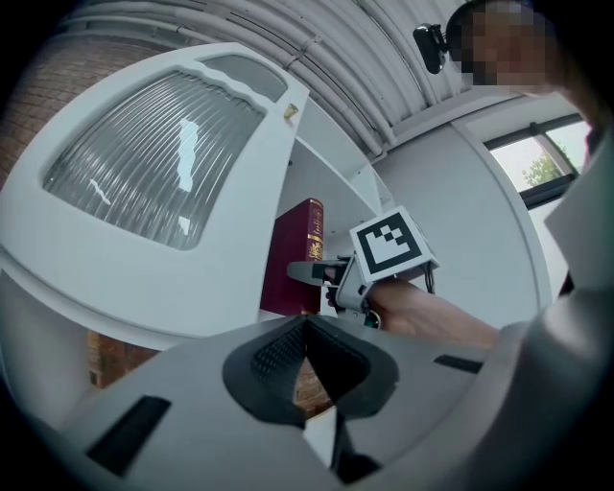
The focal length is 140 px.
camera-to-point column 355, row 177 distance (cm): 62.5
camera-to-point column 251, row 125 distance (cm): 15.9
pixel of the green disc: Not in the image.
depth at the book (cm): 24.8
